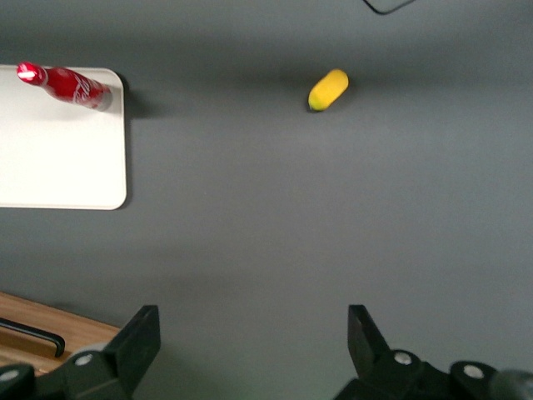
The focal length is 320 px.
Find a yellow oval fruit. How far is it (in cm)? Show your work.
Pixel: (331, 85)
Edges: (310, 107), (345, 72)
Size in pixels = sqrt((345 - 310)^2 + (107 - 72)^2) = 49 px
True size ≈ 8.7 cm
Distance from the camera = focal length * true size / size in pixels = 320 * 8.7 / 49 = 56.8 cm
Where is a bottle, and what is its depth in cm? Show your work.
Pixel: (63, 83)
Edges: (58, 98), (70, 70)
Size in pixels = sqrt((70 - 58)^2 + (98 - 70)^2) = 30 px
True size ≈ 4.8 cm
Distance from the camera = focal length * true size / size in pixels = 320 * 4.8 / 30 = 51.2 cm
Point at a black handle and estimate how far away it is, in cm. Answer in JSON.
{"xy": [56, 339], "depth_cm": 53.9}
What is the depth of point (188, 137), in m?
0.626
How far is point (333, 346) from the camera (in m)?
0.692
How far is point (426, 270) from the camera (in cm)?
67.4
